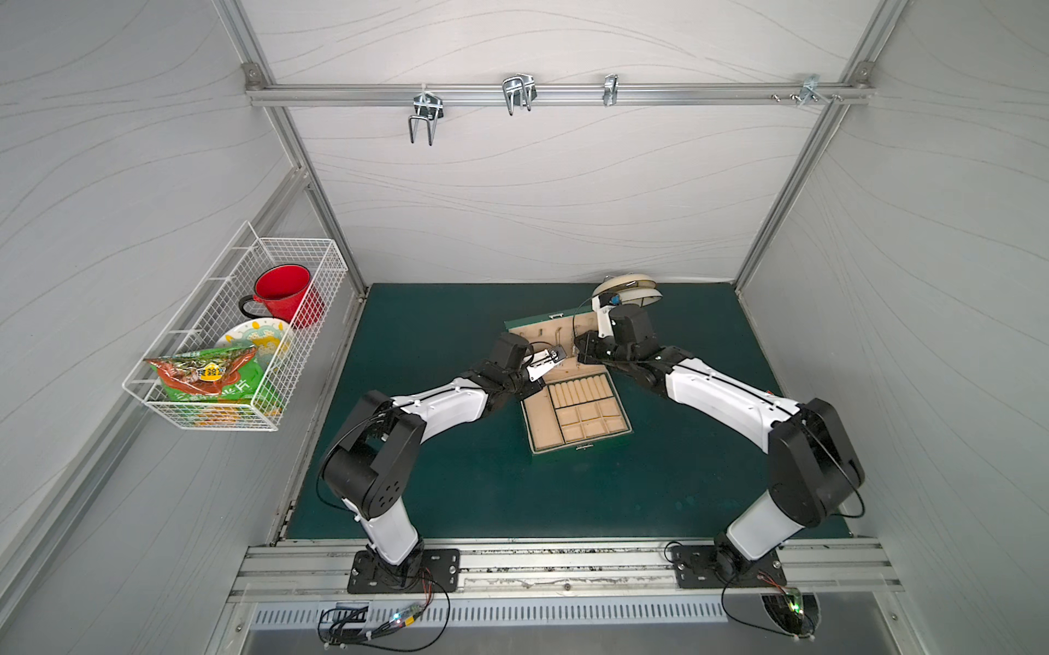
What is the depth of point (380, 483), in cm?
46.1
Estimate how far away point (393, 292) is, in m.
1.226
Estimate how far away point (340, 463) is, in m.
0.482
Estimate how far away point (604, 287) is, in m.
1.014
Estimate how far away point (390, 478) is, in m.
0.469
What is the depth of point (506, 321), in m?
0.886
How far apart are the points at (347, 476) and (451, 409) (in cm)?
16.0
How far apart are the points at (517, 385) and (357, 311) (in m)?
0.694
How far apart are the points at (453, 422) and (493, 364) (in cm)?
15.3
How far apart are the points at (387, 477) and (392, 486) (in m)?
0.025
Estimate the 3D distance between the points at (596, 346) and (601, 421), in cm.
20.7
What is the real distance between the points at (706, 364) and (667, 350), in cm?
7.3
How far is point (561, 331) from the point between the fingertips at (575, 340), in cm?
4.4
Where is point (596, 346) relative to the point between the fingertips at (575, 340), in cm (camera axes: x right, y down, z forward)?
3.2, 0.6, -10.0
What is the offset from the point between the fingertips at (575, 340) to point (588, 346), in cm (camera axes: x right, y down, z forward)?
1.6, 0.7, -10.8
